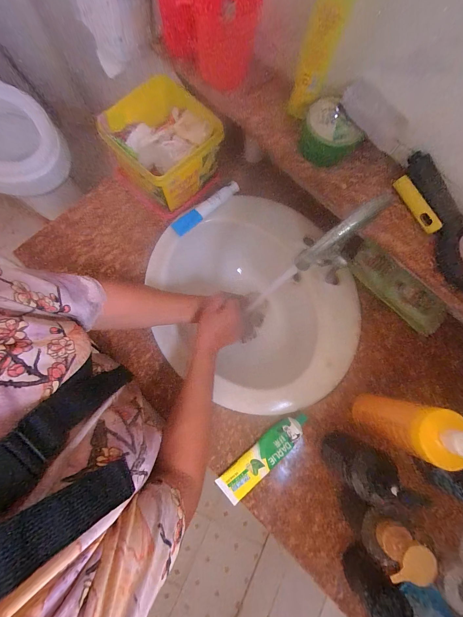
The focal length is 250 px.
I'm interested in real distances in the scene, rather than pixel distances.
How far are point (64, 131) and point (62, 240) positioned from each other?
4.126ft

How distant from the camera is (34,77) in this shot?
3.649ft

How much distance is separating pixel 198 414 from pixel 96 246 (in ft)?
1.443

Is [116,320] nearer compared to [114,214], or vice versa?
[116,320]

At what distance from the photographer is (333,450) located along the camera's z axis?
0.483m

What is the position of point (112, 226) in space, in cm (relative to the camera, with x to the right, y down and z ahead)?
(-27.8, -19.0, 58.2)

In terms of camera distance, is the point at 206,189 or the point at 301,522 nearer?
the point at 301,522

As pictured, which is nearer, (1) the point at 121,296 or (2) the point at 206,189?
(1) the point at 121,296

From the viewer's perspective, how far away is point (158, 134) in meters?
0.545

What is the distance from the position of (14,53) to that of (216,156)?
118.6 centimetres

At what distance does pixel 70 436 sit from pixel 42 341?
9.2cm

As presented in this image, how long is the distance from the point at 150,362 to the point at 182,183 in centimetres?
38.0

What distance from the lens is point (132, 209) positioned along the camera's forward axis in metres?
0.591

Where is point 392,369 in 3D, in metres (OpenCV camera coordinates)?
(0.354, 0.136, 0.543)

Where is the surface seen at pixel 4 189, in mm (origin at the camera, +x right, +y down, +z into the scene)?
(-839, -435, 923)

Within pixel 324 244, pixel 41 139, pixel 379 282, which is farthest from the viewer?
pixel 41 139

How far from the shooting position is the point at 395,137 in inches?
15.37

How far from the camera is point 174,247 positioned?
56.6cm

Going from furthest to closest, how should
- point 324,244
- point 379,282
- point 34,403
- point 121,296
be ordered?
1. point 379,282
2. point 121,296
3. point 324,244
4. point 34,403

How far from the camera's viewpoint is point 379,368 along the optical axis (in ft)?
1.773

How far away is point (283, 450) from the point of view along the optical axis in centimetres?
46.8

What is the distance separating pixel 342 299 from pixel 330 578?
1.722ft

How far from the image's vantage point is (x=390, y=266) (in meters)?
0.564
